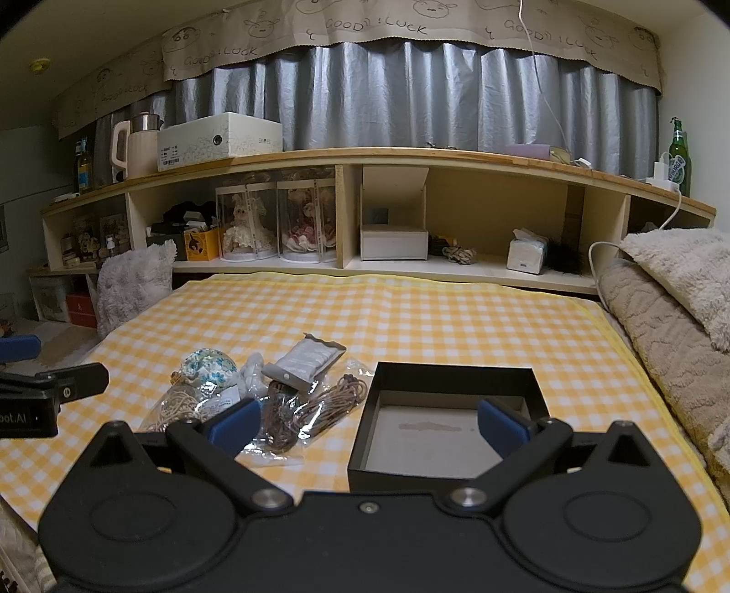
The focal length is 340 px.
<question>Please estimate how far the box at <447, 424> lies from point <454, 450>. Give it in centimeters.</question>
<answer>4.3</answer>
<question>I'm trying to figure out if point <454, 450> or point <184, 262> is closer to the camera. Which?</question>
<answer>point <454, 450></answer>
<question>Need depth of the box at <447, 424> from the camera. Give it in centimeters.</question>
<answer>39.8</answer>
